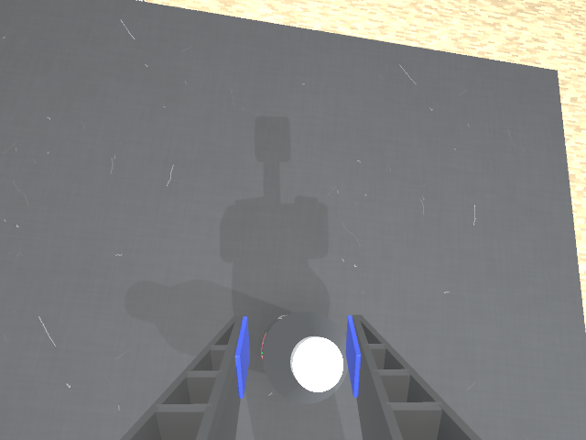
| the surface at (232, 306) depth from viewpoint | 0.366 m |
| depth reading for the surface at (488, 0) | 1.711 m |
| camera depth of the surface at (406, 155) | 0.430 m |
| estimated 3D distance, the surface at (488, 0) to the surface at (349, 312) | 1.933 m |
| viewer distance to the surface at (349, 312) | 0.377 m |
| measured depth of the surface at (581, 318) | 0.402 m |
